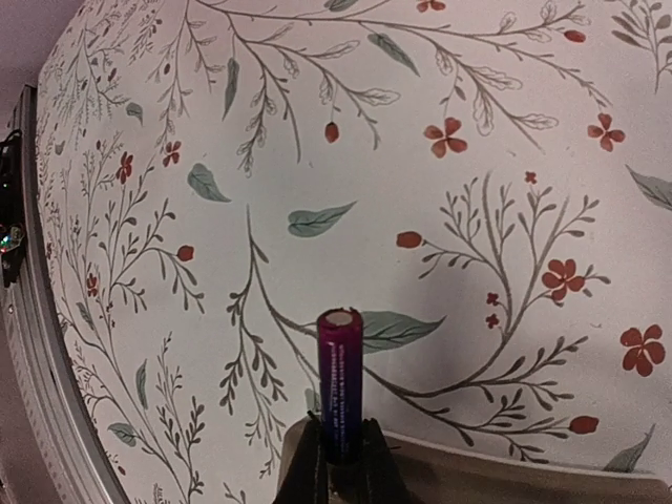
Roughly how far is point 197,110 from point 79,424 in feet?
0.786

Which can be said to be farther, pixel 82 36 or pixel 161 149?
pixel 82 36

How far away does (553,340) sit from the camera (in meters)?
0.090

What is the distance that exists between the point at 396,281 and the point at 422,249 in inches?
0.52

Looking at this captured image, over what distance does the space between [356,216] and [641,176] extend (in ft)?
0.317

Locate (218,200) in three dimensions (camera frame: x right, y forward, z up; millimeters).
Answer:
(-51, 147, 21)

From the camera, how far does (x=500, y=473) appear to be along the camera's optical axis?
0.086 m

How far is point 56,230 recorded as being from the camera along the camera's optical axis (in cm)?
22.4

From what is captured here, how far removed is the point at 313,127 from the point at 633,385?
0.469 feet

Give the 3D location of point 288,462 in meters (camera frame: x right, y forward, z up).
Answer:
(-0.019, 0.119, -0.081)

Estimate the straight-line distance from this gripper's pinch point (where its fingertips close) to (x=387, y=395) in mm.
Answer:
23

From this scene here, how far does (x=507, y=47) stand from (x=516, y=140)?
0.036m

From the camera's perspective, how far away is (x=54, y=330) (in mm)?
227

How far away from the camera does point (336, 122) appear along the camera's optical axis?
12.7 centimetres

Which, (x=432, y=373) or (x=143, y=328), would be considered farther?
(x=143, y=328)

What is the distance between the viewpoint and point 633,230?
8.2 cm

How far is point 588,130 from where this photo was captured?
0.295 ft

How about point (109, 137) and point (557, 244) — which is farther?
point (109, 137)

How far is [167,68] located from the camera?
0.179m

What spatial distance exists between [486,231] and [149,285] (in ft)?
0.506

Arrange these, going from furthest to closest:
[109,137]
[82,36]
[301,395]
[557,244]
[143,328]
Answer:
[82,36]
[109,137]
[143,328]
[301,395]
[557,244]

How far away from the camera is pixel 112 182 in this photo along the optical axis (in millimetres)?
189

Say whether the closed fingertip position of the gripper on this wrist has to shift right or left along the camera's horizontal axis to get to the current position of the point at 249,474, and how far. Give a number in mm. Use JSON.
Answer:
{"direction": "left", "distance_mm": 39}

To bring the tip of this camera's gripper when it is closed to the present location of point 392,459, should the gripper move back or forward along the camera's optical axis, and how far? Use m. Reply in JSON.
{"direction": "back", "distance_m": 0.023}

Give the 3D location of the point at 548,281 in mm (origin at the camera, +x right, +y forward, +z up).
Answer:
(62, 93, -9)

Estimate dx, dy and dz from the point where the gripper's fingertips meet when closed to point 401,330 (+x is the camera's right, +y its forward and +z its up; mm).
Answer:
(19, 17, 27)

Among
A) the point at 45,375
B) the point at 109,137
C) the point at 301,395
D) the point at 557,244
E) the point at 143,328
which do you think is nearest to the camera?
the point at 557,244
